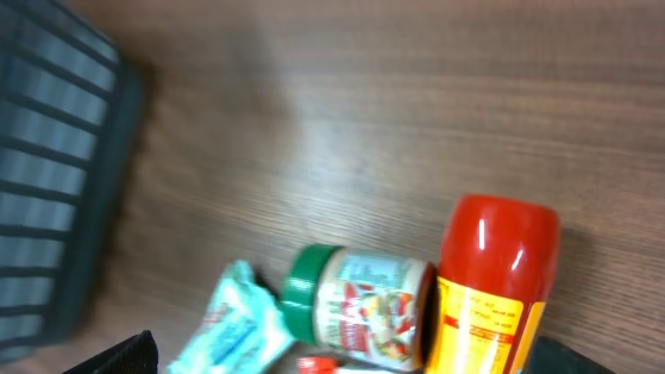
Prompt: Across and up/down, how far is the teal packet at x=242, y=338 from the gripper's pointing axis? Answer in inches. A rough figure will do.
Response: Left by 3 in, then down by 5 in.

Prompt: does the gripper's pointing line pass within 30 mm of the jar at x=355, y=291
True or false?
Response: False.

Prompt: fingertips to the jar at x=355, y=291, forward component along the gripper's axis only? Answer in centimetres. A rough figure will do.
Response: Approx. 11 cm.

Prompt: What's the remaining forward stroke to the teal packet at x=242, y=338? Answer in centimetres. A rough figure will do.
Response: Approx. 15 cm.

